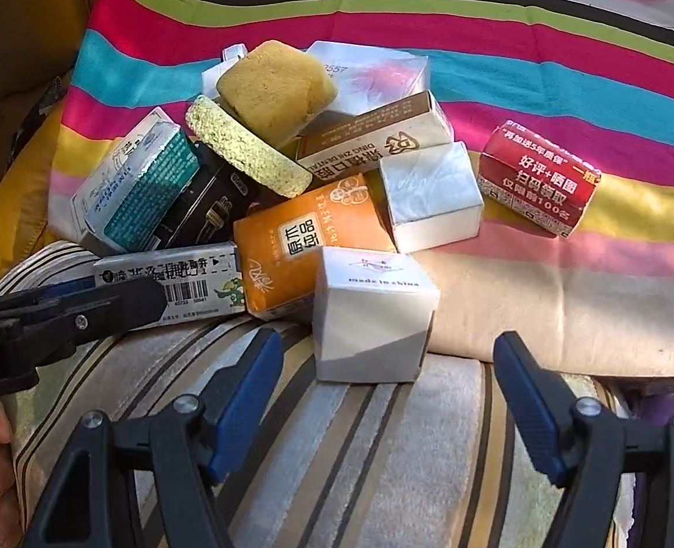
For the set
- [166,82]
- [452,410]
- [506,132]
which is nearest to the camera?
[452,410]

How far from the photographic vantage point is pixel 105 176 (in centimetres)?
19.2

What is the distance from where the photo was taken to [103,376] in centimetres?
13.2

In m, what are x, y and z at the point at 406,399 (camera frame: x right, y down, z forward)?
(0.025, 0.047, 0.126)

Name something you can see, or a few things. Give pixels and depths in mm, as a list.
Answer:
- yellow sponge (274,89): 163 mm
- red box (538,179): 136 mm
- striped cushion (355,487): 96 mm
- orange box (314,237): 164 mm
- white cube box (375,316): 120 mm
- striped cloth (617,68): 192 mm

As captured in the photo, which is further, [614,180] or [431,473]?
[614,180]

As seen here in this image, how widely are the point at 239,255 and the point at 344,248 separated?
0.180 feet

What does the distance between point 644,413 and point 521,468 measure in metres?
0.113

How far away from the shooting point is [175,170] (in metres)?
0.168

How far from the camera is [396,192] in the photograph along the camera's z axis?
158 mm

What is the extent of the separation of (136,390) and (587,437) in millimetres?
153

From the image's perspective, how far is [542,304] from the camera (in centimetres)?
15.5

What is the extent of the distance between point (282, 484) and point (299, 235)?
0.355 ft

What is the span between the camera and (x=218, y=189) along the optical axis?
0.609 feet

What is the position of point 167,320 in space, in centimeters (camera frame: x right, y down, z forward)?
(-7.9, 2.3, 15.2)

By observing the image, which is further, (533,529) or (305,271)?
(305,271)

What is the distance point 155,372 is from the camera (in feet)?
0.442

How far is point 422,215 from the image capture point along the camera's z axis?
151mm
